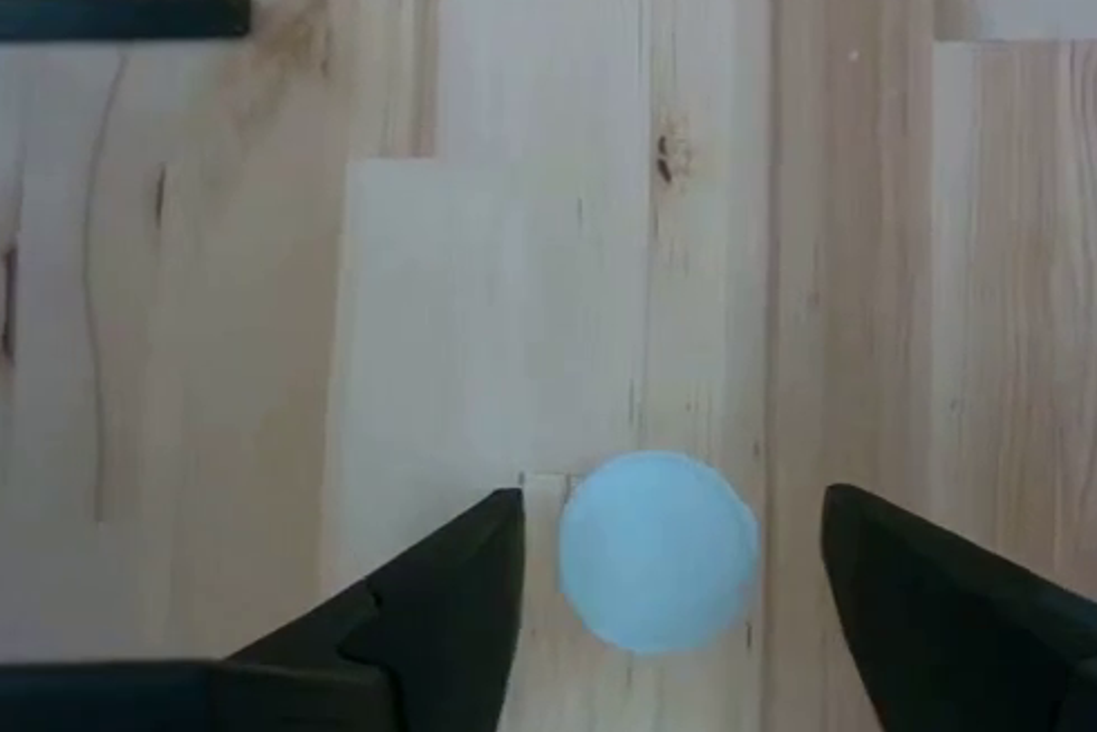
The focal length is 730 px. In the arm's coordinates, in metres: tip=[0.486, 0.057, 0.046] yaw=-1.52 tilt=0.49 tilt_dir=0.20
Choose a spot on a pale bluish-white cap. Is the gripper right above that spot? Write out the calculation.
Pale bluish-white cap: pixel (654, 551)
Where the gripper would land: (673, 522)
Gap right in the image ~ -0.002 m
Gap up in the image ~ -0.004 m
Image right, in the arm's axes = (cos(yaw), sin(yaw)) = (cos(-1.52), sin(-1.52)) = (0.051, -0.999)
Image up, in the arm's axes = (-sin(yaw), cos(yaw)) = (0.999, 0.051)
Move = gap right * image right + gap up * image up = -0.002 * (0.051, -0.999) + (-0.004) * (0.999, 0.051) = (-0.004, 0.002) m
Target = tip + move = (0.486, 0.057) + (-0.004, 0.002) = (0.482, 0.059) m
Length of the move = sqrt((-0.004)**2 + 0.002**2) = 0.004 m
Lined up (within 0.02 m)? 0.004 < 0.02, so yes
